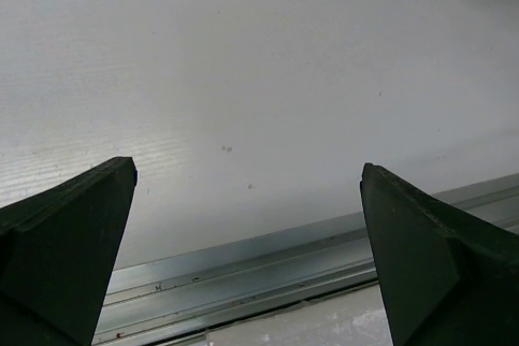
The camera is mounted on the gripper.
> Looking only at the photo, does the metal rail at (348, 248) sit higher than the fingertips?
no
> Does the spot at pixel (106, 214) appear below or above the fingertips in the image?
below
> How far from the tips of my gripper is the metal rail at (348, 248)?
about 286 millimetres
